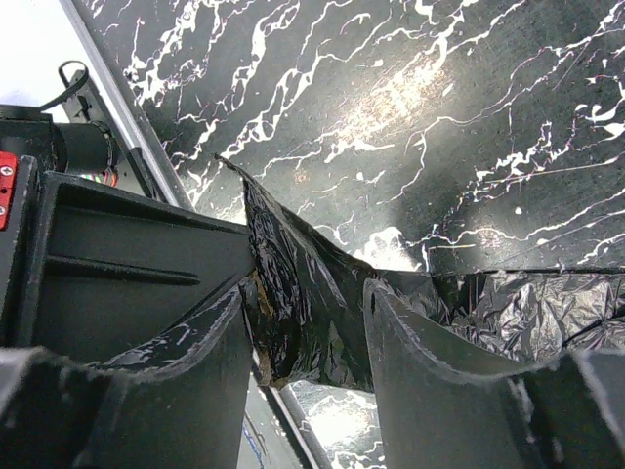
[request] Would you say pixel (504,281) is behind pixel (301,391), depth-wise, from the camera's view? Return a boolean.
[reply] False
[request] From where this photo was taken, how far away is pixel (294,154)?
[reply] 35.9 centimeters.
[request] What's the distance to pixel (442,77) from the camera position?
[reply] 28.1 centimeters.
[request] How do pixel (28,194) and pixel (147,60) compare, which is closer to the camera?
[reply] Pixel (28,194).
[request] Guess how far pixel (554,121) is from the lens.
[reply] 25.3 centimeters.
